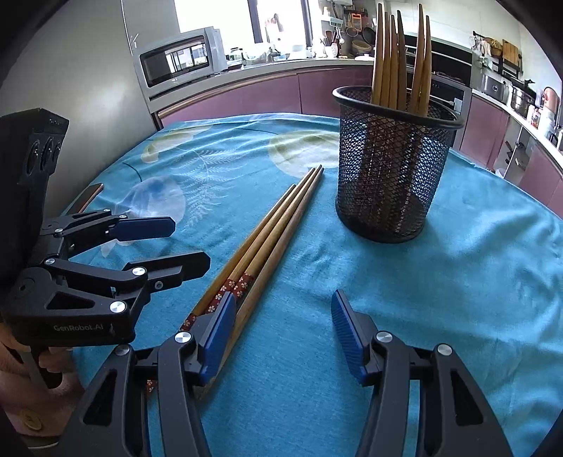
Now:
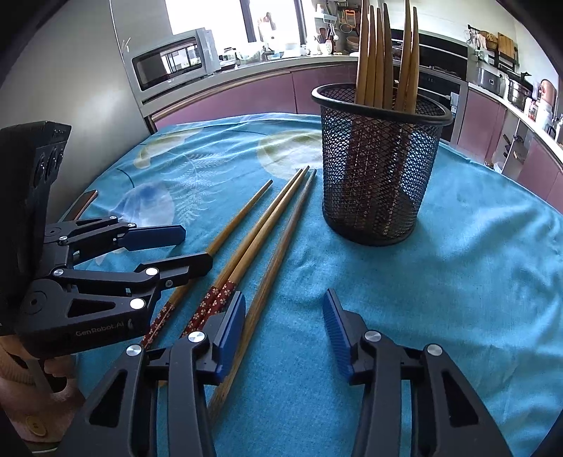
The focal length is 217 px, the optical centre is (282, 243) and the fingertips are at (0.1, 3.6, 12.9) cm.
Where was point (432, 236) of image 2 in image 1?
[440, 235]
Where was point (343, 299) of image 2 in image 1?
[359, 294]
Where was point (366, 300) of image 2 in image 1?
[380, 294]
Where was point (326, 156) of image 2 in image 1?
[341, 155]
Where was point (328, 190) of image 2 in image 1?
[342, 187]
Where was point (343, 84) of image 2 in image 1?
[360, 87]
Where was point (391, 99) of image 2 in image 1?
[404, 103]
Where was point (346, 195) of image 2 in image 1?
[360, 193]
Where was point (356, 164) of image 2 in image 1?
[370, 163]
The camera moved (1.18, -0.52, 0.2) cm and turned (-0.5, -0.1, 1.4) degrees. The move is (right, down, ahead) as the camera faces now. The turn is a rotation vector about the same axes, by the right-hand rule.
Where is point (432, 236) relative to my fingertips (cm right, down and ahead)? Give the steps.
Same point in image 1: (440, 235)
Lens distortion: too large to triangulate
Estimated depth ~ 14.5 cm
Right of the camera ~ 12.2 cm
Down from the camera ~ -0.6 cm
From the fingertips = (right, down, depth) - fingertips = (12.2, -0.6, 14.5) - (0.1, 3.6, 12.9) = (12.1, -4.2, 1.6) cm
Between the fingers? no
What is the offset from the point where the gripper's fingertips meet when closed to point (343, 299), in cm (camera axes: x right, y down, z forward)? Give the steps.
Same point in image 1: (359, 294)
Lens distortion: too large to triangulate
Estimated depth ~ 12.6 cm
Right of the camera ~ 3.8 cm
Down from the camera ~ 3.5 cm
From the fingertips = (right, down, depth) - fingertips = (3.8, 3.5, 12.6) - (0.1, 3.6, 12.9) = (3.7, -0.1, -0.3) cm
Between the fingers? maybe
